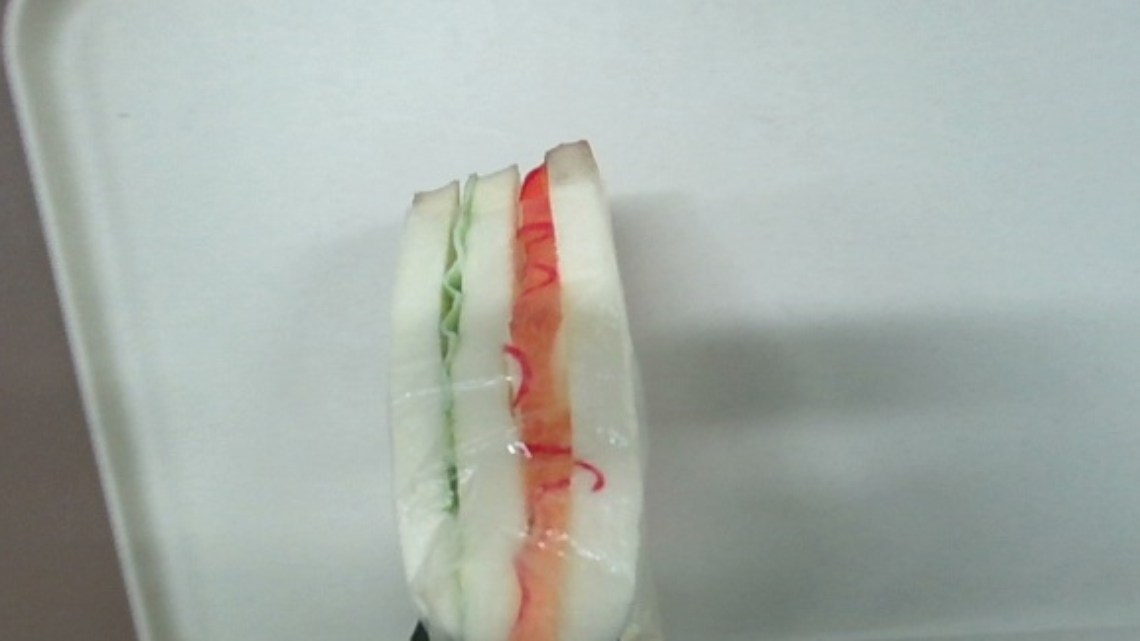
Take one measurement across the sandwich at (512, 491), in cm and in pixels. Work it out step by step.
Actual size ≈ 4.5 cm
Edge pixels: (394, 501), (644, 481)
Size in pixels = √((644 − 394)² + (501 − 481)²) = 251 px
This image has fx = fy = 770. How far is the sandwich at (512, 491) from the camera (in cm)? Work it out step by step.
Depth = focal length × actual size ÷ size in pixels = 770 × 4.5 ÷ 251 = 13.8 cm
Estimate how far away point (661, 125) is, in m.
0.24
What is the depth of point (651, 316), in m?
0.25
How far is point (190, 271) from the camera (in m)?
0.25
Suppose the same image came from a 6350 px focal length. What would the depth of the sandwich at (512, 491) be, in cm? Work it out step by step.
Depth = focal length × actual size ÷ size in pixels = 6350 × 4.5 ÷ 251 = 113.8 cm
